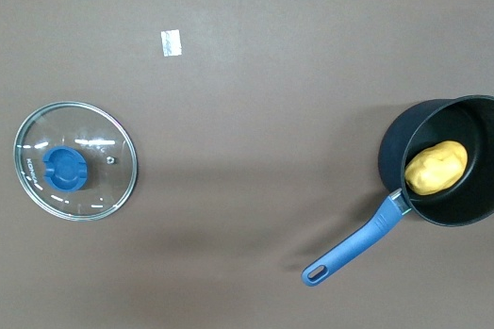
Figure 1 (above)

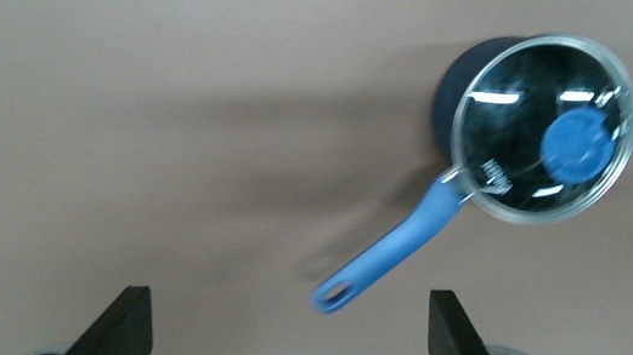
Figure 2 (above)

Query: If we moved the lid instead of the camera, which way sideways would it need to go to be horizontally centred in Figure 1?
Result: right
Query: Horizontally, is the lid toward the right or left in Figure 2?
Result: right
